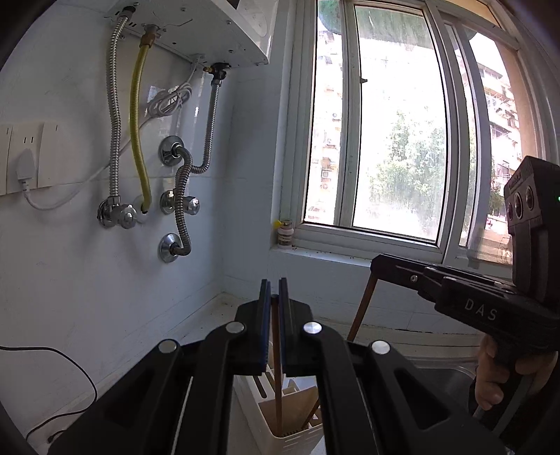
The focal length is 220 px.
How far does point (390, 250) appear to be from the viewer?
1.783 feet

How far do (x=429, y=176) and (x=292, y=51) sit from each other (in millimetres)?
571

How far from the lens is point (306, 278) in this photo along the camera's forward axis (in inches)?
22.53

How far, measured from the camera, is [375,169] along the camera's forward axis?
567mm

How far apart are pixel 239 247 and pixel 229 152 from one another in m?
0.276

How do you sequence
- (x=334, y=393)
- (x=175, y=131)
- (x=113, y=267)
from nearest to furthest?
(x=334, y=393) < (x=113, y=267) < (x=175, y=131)

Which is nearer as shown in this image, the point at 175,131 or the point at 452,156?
the point at 175,131

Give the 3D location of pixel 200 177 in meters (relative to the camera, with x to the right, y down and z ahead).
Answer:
(-0.186, -0.139, 0.485)

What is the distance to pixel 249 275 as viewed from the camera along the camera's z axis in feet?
2.073

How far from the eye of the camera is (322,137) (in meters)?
0.580

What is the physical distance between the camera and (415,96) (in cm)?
45.7

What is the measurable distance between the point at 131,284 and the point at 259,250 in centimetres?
35.6

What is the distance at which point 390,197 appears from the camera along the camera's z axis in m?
0.567

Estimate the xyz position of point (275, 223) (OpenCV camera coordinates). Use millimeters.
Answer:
(-5, -31, 587)

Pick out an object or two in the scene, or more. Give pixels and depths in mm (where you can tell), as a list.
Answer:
- white slotted utensil holder (298, 423)
- small jar (285, 232): 590 mm
- window (395, 122)
- brown chopstick (277, 377)

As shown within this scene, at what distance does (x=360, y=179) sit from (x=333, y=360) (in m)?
0.611

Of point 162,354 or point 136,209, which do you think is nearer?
point 162,354

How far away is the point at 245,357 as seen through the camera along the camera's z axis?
69 mm
